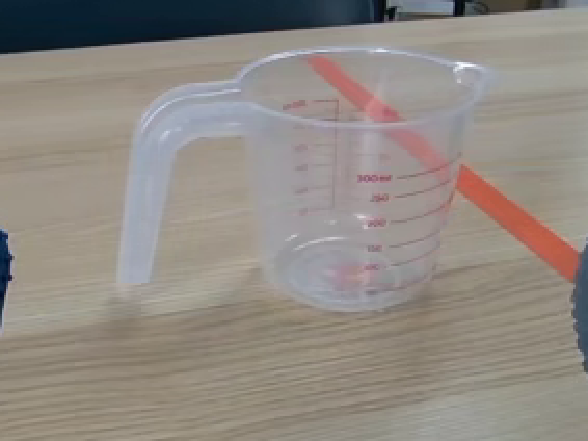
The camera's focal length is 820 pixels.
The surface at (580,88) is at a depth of 60.8 cm.
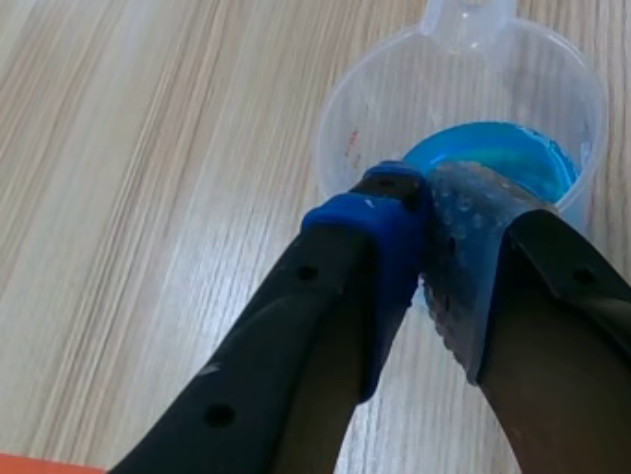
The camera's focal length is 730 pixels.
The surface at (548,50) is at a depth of 23.4 cm.
